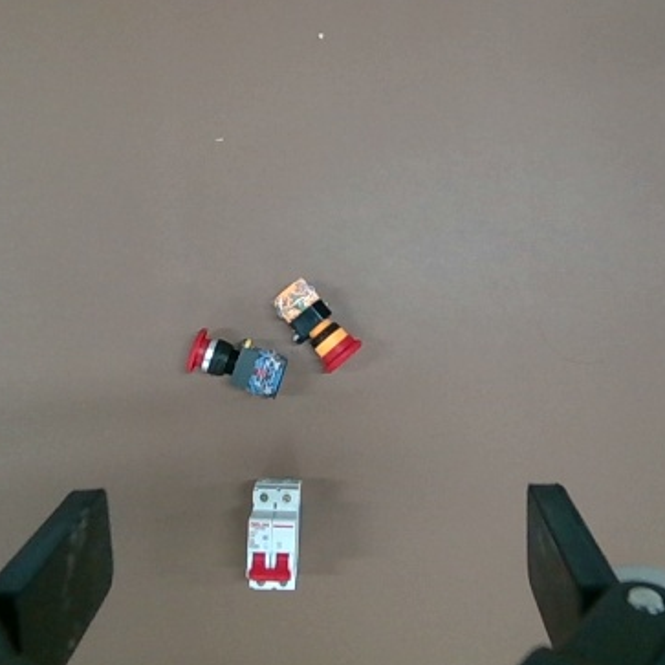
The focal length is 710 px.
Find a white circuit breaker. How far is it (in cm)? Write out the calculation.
Pixel: (273, 530)
Endpoints: (270, 589), (276, 478)
Size in pixels = sqrt((276 - 270)^2 + (589 - 478)^2) = 111 px
Actual size ≈ 8.0 cm
Distance = focal length * actual size / size in pixels = 710 * 8.0 / 111 = 51.2 cm
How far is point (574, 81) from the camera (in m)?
0.63
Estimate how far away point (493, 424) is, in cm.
60.3
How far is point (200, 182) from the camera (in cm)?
61.3
